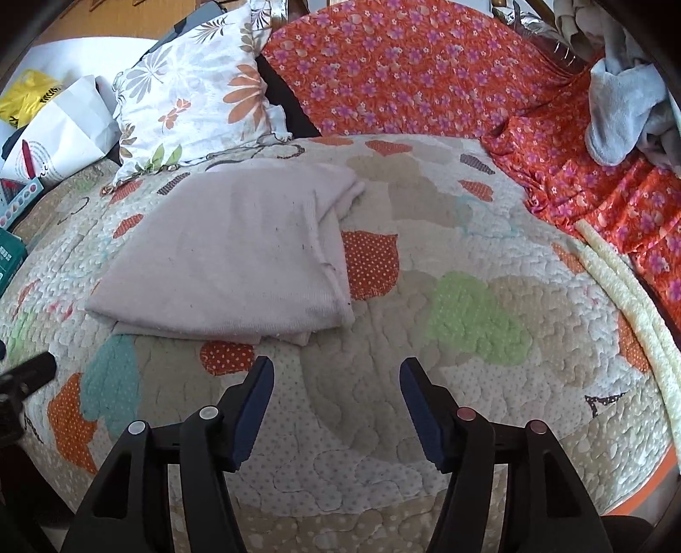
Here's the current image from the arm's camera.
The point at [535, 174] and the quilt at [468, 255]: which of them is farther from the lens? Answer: the point at [535, 174]
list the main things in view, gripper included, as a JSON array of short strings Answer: ["patterned quilt", "folded pale pink cloth", "white pillow with leaf and flower print", "red floral fabric", "grey cloth", "cream strip", "white bag", "yellow bag", "black gripper fingers"]
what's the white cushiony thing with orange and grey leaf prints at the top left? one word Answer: pillow
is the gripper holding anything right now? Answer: no, it's empty
